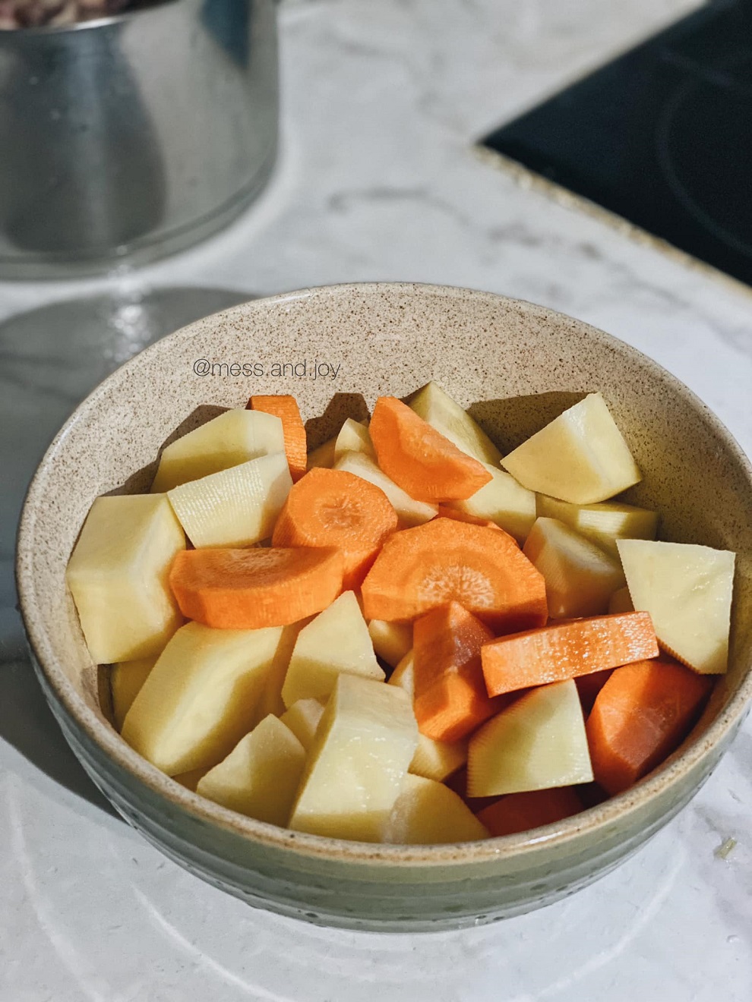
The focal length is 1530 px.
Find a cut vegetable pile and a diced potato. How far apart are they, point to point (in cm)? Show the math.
Cut vegetable pile: pixel (398, 619), depth ≈ 37.0 cm
Diced potato: pixel (125, 576), depth ≈ 35.4 cm
Gap in the image plane ≈ 6.4 cm
Depth gap = 37.0 - 35.4 = 1.6 cm
Total distance = √(gap in the image plane² + depth gap²) = √(6.4² + 1.6²) = 6.6 cm
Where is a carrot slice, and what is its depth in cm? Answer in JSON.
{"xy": [455, 576], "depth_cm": 36.9}
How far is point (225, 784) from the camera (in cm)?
33.2
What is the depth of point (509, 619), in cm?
36.9
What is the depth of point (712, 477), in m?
0.378
